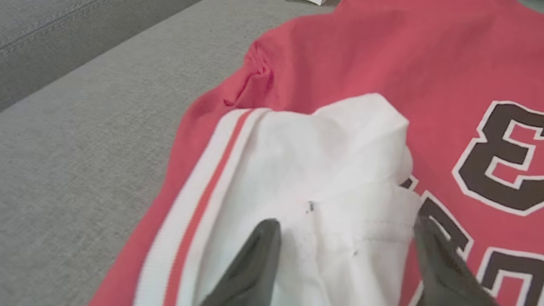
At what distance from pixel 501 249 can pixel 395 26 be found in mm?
136

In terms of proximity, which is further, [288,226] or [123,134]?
[123,134]

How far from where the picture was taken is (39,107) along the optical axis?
0.742 feet

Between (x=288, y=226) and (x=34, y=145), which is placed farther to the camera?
(x=34, y=145)

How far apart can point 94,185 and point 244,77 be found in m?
0.081

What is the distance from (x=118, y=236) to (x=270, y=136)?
7.0 centimetres

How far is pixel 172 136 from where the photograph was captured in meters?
0.184

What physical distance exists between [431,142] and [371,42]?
6.6cm

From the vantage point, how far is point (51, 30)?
1.234 ft

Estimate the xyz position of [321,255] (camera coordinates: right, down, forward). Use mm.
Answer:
(14, 30, 100)

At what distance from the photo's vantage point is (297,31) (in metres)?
0.179

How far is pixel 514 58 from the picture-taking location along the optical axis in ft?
0.644

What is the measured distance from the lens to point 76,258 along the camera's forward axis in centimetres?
14.0

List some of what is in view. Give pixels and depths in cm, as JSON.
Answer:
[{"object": "sleeve", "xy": [330, 164], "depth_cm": 12.4}, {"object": "backrest", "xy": [28, 6], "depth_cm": 38.1}]

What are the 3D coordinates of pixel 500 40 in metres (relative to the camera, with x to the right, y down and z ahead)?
(0.139, -0.071, 0.204)

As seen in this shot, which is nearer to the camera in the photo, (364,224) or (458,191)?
(364,224)

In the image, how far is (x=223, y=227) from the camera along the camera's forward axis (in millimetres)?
116

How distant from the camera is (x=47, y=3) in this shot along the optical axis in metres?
0.388
